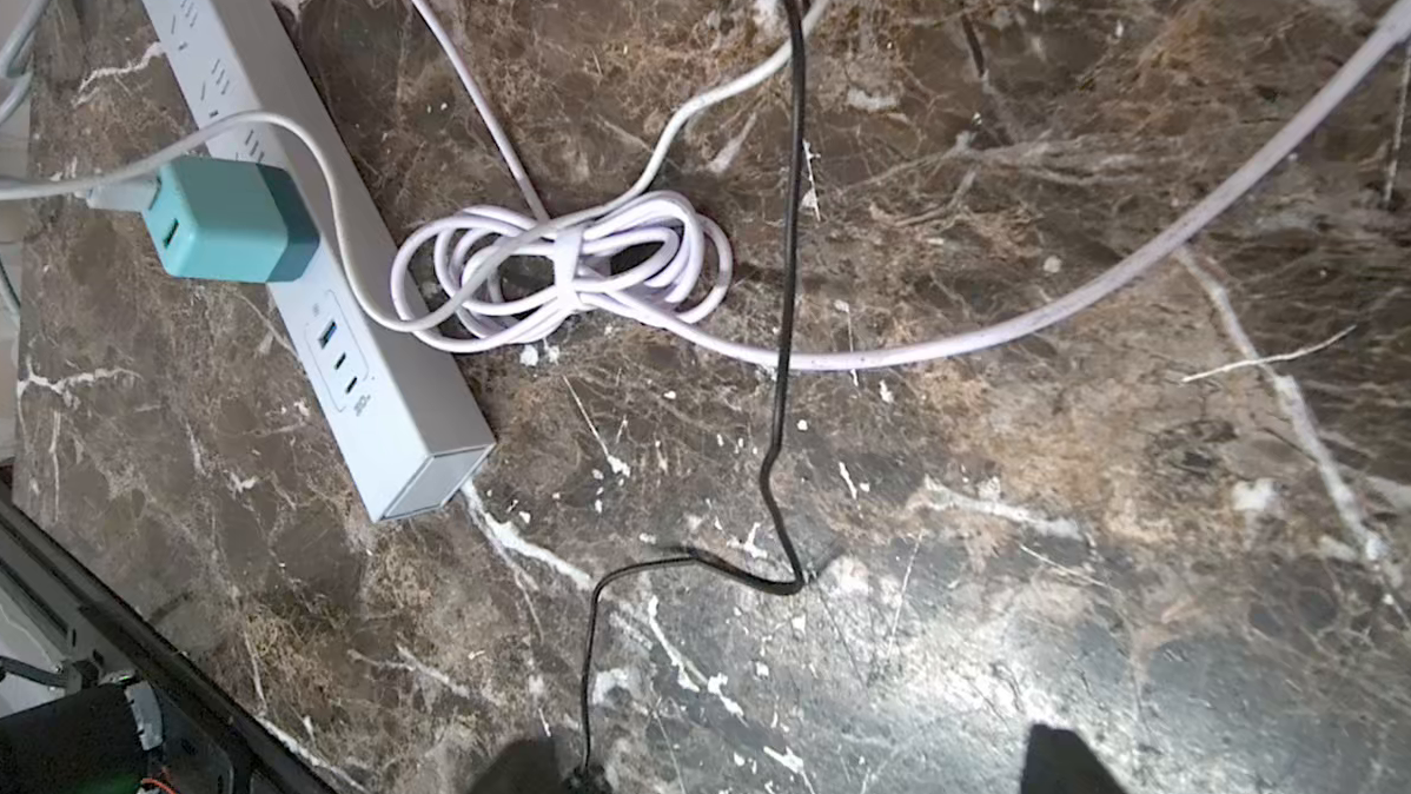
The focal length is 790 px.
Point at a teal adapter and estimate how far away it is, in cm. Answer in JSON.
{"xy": [231, 230], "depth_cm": 28.6}
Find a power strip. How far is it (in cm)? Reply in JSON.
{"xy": [404, 416], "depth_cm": 28.9}
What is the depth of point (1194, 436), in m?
0.189
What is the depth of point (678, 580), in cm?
26.8
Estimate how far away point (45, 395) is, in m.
0.535
